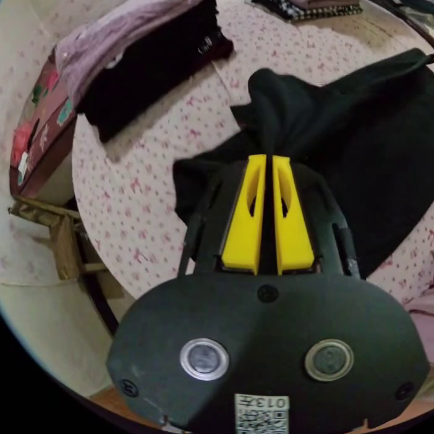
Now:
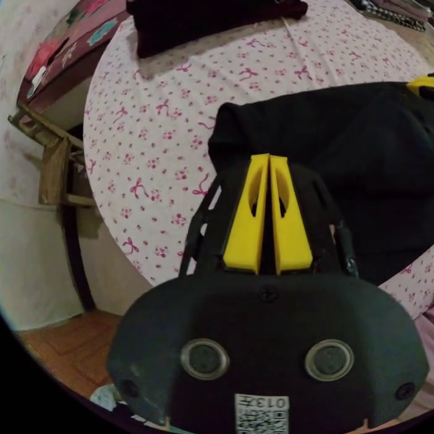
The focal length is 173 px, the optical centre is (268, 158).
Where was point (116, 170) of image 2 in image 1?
[117, 244]
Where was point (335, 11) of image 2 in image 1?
[263, 33]
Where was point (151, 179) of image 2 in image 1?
[145, 247]
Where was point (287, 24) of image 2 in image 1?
[218, 68]
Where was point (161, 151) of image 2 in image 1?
[145, 223]
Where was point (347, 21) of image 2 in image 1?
[276, 40]
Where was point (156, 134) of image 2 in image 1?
[138, 210]
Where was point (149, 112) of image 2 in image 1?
[126, 192]
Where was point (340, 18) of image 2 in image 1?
[269, 38]
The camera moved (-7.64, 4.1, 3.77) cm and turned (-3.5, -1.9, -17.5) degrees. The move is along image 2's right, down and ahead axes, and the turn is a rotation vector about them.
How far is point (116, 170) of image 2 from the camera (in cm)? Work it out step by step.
In image 1: (117, 244)
Lens distortion: too large to triangulate
Estimated depth ≈ 21.3 cm
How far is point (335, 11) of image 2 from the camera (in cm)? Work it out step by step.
In image 1: (263, 33)
Lens distortion: too large to triangulate
Estimated depth ≈ 36.5 cm
